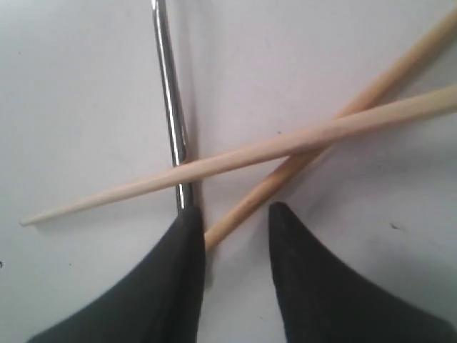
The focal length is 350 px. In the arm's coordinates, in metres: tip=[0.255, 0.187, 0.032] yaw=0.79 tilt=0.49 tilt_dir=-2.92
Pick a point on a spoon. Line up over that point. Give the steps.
Spoon: pixel (170, 106)
Going straight down, the gripper lands at: (249, 229)
Error right in the image ~ -0.036 m
Error up in the image ~ 0.049 m
Image right, in the arm's axes = (cos(yaw), sin(yaw)) = (cos(0.79), sin(0.79)) = (0.704, 0.710)
Image up, in the arm's axes = (-sin(yaw), cos(yaw)) = (-0.710, 0.704)
Move = error right * image right + error up * image up = -0.036 * (0.704, 0.710) + 0.049 * (-0.710, 0.704) = (-0.060, 0.009) m
New position = tip + move = (0.255, 0.187) + (-0.060, 0.009) = (0.195, 0.196) m
Distance to move = sqrt((-0.060)**2 + 0.009**2) = 0.061 m
Already lined up (within 0.02 m)? 0.061 >= 0.02, so no
